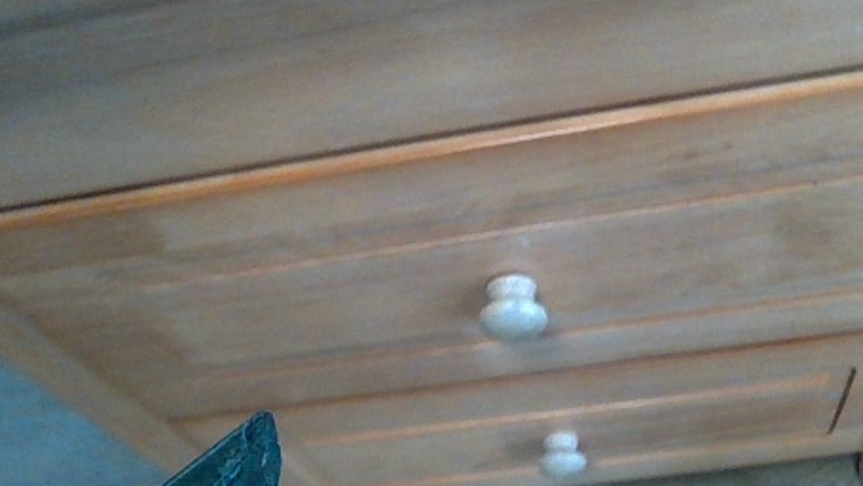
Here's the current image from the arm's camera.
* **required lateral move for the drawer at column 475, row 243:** left
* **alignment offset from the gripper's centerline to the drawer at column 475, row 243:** left 2.1 cm and down 5.5 cm
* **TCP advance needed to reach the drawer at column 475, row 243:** 15.3 cm
